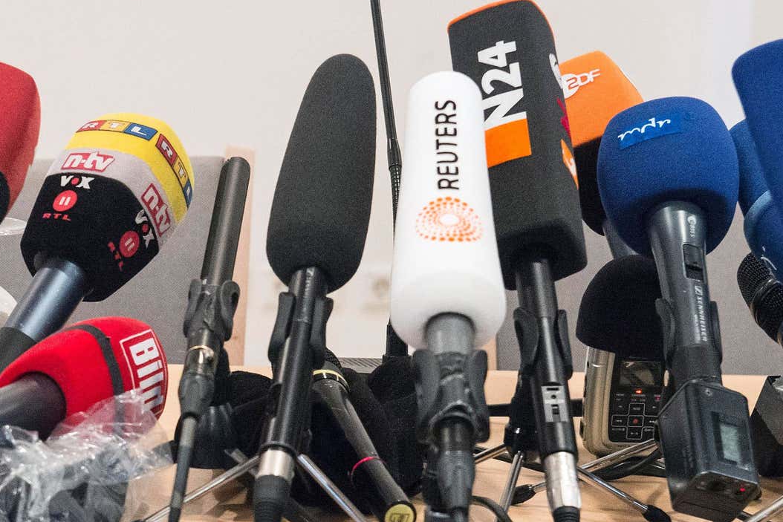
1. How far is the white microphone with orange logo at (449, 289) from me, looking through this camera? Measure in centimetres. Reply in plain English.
The z-distance from the camera to the white microphone with orange logo at (449, 289) is 77 cm.
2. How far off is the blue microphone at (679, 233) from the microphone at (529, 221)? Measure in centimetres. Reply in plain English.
The distance of the microphone at (529, 221) from the blue microphone at (679, 233) is about 12 cm.
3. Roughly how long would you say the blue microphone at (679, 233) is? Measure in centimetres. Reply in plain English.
Measured end to end, the blue microphone at (679, 233) is approximately 28 cm.
